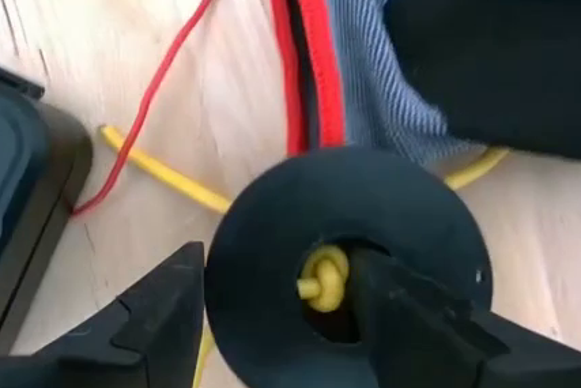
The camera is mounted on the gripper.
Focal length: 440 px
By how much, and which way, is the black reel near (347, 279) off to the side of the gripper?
15 millimetres to the right.
